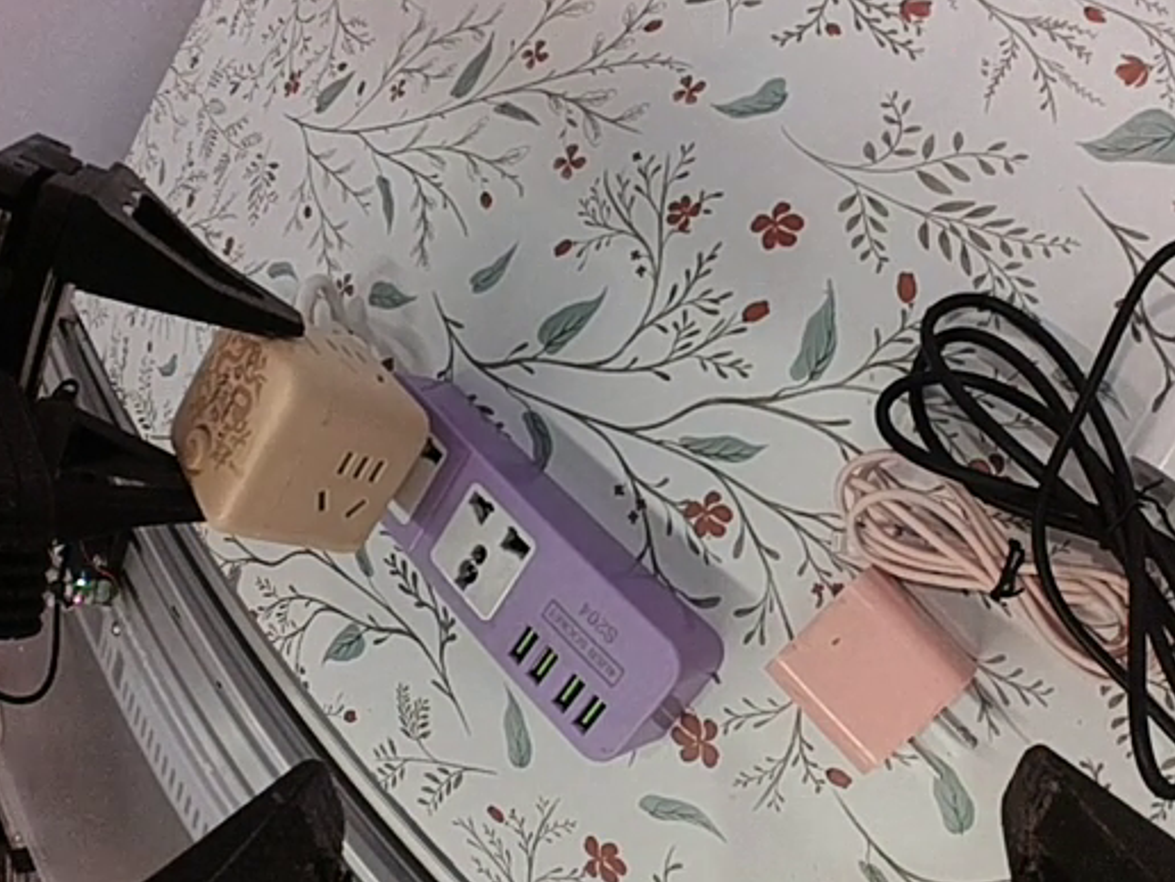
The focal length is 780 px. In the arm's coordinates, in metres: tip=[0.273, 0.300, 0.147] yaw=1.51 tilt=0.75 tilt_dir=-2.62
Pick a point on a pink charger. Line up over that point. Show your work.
Pink charger: pixel (875, 666)
Spot straight below the gripper: (867, 673)
Gap right in the image ~ 0.002 m
Gap up in the image ~ 0.002 m
Image right, in the arm's axes = (cos(yaw), sin(yaw)) = (cos(1.51), sin(1.51)) = (0.061, 0.998)
Image up, in the arm's axes = (-sin(yaw), cos(yaw)) = (-0.998, 0.061)
Move = gap right * image right + gap up * image up = 0.002 * (0.061, 0.998) + 0.002 * (-0.998, 0.061) = (-0.002, 0.002) m
Target = tip + move = (0.273, 0.300) + (-0.002, 0.002) = (0.271, 0.302) m
Length of the move = sqrt((-0.002)**2 + 0.002**2) = 0.003 m
Lined up before the move (within 0.02 m)? 0.003 < 0.02, so yes
